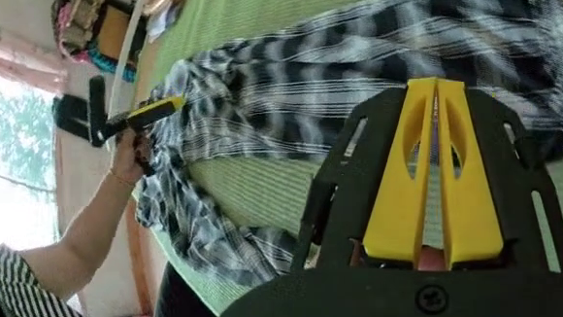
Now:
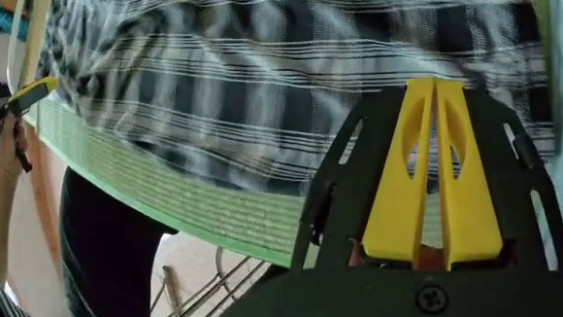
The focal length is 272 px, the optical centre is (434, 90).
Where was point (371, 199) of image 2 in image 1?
on the gripper
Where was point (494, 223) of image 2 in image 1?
on the gripper
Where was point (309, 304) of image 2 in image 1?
on the gripper
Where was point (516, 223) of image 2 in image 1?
on the gripper
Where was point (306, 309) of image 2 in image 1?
on the gripper
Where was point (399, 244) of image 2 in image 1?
on the gripper
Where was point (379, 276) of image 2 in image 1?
on the gripper
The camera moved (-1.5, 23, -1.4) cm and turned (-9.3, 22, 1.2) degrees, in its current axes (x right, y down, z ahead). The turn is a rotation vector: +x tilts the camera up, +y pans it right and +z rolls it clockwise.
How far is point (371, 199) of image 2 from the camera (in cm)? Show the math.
Same point in image 1: it moves with the camera, so can't triangulate
Estimated depth ≈ 6.9 cm
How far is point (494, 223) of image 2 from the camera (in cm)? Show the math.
Same point in image 1: it moves with the camera, so can't triangulate
Estimated depth ≈ 6.5 cm
